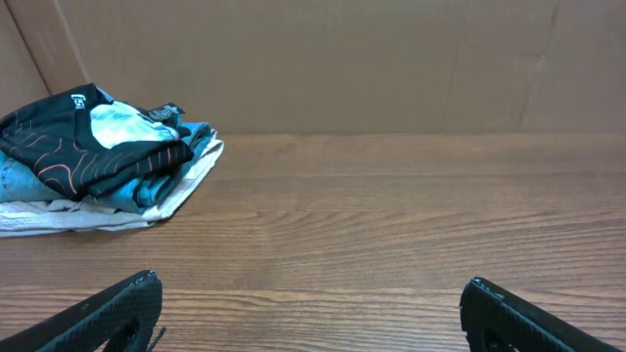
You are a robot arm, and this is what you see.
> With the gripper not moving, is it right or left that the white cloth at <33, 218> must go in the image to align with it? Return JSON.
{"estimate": "right"}
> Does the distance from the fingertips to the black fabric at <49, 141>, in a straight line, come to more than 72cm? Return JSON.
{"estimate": false}
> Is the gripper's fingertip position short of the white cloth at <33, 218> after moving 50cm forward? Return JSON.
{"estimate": false}
